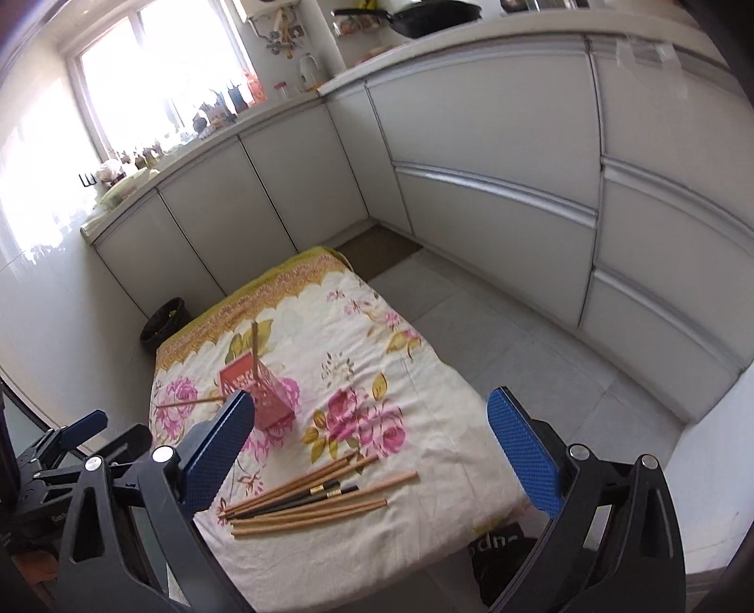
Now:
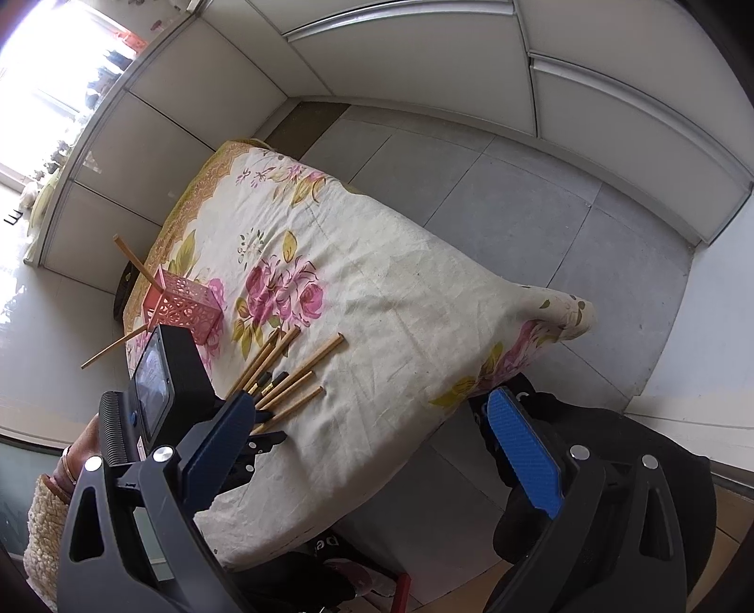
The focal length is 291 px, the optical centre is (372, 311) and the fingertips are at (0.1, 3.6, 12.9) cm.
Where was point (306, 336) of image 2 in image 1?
[382, 464]
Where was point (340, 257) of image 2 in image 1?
[425, 412]
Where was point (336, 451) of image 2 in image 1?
[388, 552]
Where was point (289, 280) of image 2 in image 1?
[375, 415]
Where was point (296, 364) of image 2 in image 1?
[368, 482]
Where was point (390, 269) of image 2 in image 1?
[465, 433]
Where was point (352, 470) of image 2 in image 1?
[398, 568]
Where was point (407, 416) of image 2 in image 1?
[454, 535]
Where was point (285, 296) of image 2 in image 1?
[368, 427]
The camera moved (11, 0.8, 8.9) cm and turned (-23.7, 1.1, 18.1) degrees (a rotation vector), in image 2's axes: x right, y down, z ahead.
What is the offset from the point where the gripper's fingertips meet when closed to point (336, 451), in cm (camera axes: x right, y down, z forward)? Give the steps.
In image 1: (388, 552)
Lens distortion: too large to triangulate
Depth by eye ≈ 23.9 cm
Right of the camera ≈ -3.2 cm
Down from the camera ≈ 12.6 cm
From the fingertips = (right, down, depth) − fingertips = (-3.2, 12.6, 23.9) − (0.1, 3.6, 12.9) = (-3.3, 9.0, 11.0) cm
Would the fingertips close on that exact spot? no
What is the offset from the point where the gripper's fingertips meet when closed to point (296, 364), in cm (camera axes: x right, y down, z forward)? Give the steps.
In image 1: (368, 482)
Lens distortion: too large to triangulate
Depth by eye ≈ 28.8 cm
Right of the camera ≈ -7.7 cm
Down from the camera ≈ 5.4 cm
From the fingertips = (right, down, depth) − fingertips = (-7.7, 5.4, 28.8) − (0.1, 3.6, 12.9) = (-7.8, 1.8, 15.9) cm
Would the fingertips close on that exact spot? no
